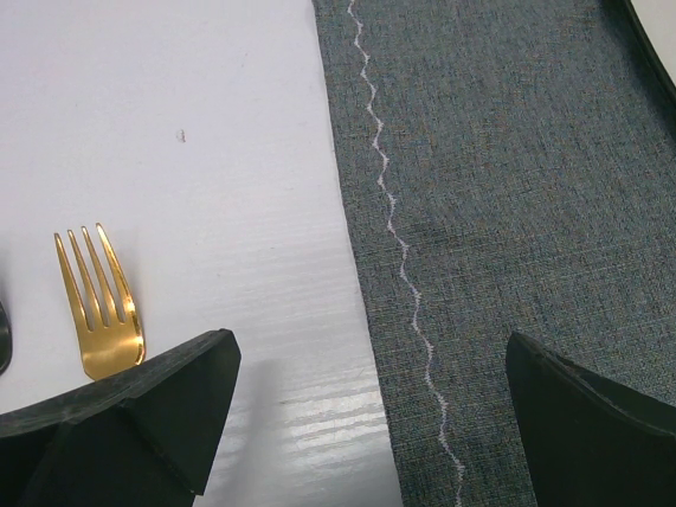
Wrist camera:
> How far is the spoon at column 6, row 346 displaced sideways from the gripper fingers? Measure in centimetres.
left 14.0 centimetres
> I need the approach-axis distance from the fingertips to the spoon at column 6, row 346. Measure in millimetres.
about 10 millimetres
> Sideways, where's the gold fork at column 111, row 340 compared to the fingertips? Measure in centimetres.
left 9.9 centimetres
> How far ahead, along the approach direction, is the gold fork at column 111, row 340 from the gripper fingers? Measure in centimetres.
about 1.2 centimetres
